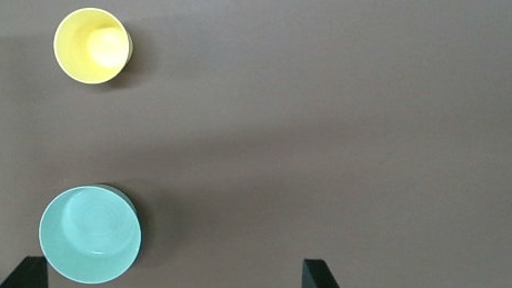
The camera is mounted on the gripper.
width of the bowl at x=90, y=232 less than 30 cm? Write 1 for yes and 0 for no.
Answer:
1
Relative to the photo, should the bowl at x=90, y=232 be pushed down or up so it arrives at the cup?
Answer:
Up
